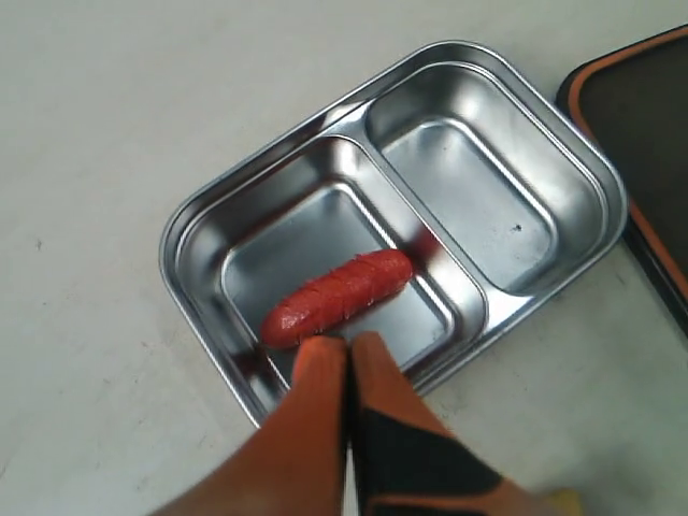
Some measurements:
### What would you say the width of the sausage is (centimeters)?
3.0 cm

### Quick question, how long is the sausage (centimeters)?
9.8 cm

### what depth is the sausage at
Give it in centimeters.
29.7 cm

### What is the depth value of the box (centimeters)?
27.9 cm

